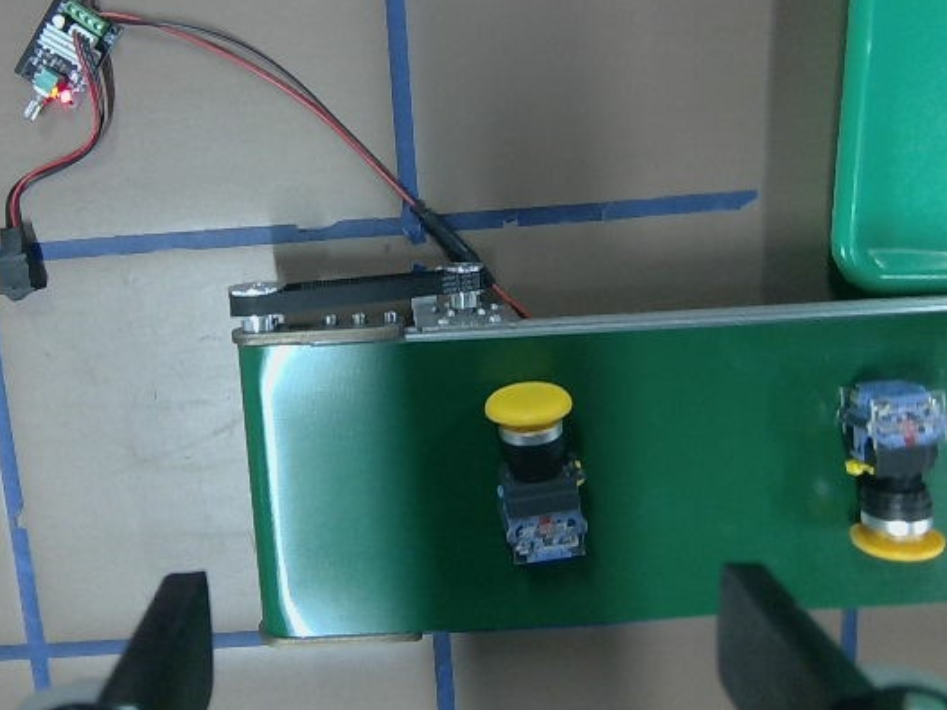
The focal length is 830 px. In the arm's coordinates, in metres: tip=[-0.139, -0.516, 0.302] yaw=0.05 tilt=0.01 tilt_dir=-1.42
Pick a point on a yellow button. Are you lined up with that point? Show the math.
Yellow button: at (534, 405)
Going straight down, the gripper lands at: (422, 349)
Offset right in the image ≈ 0.050 m
Offset up in the image ≈ -0.025 m
Image right, in the arm's axes = (cos(yaw), sin(yaw)) = (cos(0.05), sin(0.05)) = (0.999, 0.050)
Image up, in the arm's axes = (-sin(yaw), cos(yaw)) = (-0.050, 0.999)
Move = offset right × image right + offset up × image up = 0.050 × (0.999, 0.050) + (-0.025) × (-0.050, 0.999) = (0.051, -0.022) m
Target = tip + move = (-0.139, -0.516) + (0.051, -0.022) = (-0.088, -0.538) m
Length of the move = √(0.051² + (-0.022)²) = 0.056 m
Lined up (within 0.02 m)? 0.056 ≥ 0.02, so no
